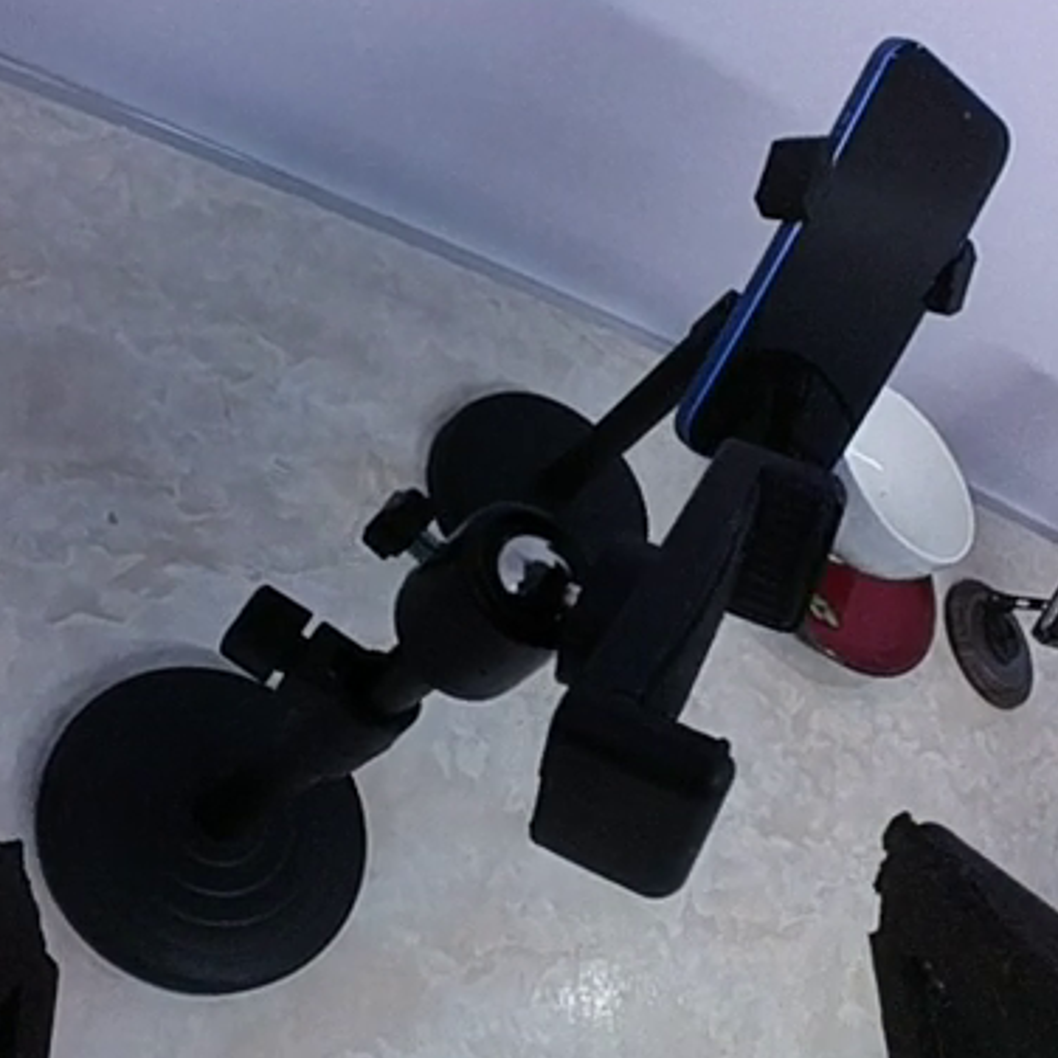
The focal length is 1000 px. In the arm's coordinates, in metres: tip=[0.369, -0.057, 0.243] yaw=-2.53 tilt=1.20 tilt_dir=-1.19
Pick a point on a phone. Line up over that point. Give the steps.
Phone: at (828, 310)
Going straight down, the gripper lands at: (89, 1006)
Gap right in the image ≈ 0.155 m
Gap up in the image ≈ 0.186 m
Image right, in the arm's axes = (cos(yaw), sin(yaw)) = (cos(-2.53), sin(-2.53)) = (-0.819, -0.574)
Image up, in the arm's axes = (-sin(yaw), cos(yaw)) = (0.574, -0.819)
Move = gap right * image right + gap up * image up = 0.155 * (-0.819, -0.574) + 0.186 * (0.574, -0.819) = (-0.020, -0.241) m
Goal = tip + move = (0.369, -0.057) + (-0.020, -0.241) = (0.349, -0.298) m
Length of the move = sqrt((-0.020)^2 + (-0.241)^2) = 0.242 m
Lined up before the move (within 0.02 m)? 0.242 >= 0.02, so no
